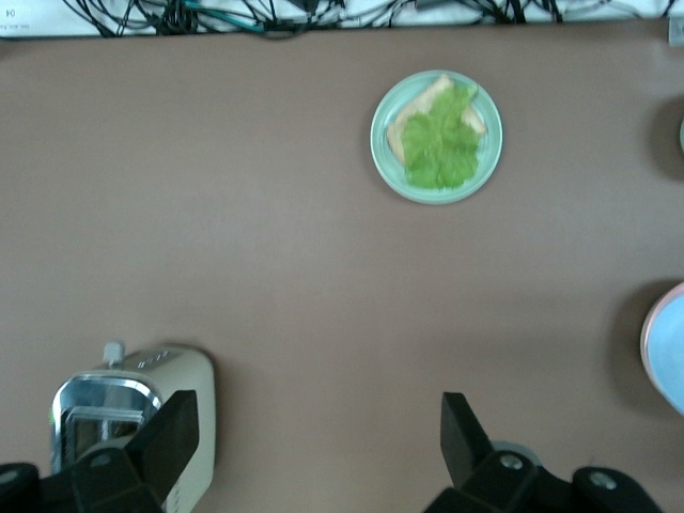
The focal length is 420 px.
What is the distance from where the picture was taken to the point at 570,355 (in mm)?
639

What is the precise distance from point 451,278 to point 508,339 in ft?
0.42

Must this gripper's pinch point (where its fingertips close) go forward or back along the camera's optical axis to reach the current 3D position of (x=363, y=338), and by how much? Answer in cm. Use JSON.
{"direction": "forward", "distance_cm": 49.8}

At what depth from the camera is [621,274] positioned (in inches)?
24.87

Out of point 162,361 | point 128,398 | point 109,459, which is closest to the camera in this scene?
point 109,459

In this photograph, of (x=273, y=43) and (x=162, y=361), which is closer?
(x=162, y=361)

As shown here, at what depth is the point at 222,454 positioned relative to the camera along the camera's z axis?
683mm

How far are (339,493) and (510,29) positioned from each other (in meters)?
0.79

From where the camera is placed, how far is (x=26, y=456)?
0.71 m

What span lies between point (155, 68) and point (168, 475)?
0.73 metres

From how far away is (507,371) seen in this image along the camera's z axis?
2.120 feet

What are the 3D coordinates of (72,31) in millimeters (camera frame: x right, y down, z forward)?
(-458, -385, 688)

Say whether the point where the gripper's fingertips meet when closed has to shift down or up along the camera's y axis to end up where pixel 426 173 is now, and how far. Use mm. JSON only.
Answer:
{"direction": "up", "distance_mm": 196}

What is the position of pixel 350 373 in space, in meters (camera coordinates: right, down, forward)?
(0.007, 0.180, 0.664)

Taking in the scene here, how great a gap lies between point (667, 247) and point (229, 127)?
711 millimetres

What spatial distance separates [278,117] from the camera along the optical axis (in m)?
0.67

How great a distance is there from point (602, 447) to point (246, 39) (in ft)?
2.82

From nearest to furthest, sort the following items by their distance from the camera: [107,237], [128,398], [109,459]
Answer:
[109,459] → [128,398] → [107,237]

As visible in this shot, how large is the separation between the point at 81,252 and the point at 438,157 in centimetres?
60.9

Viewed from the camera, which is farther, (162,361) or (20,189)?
(20,189)

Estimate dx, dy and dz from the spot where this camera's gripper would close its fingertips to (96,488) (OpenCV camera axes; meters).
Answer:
(-0.045, -0.011, -0.073)

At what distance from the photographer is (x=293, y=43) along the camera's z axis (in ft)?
2.19

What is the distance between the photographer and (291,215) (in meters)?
0.67

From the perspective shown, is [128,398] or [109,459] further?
[128,398]

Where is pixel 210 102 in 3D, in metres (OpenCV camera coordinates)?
(-0.222, -0.261, 0.677)

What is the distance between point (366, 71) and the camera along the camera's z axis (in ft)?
2.16

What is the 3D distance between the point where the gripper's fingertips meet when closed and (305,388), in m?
0.53
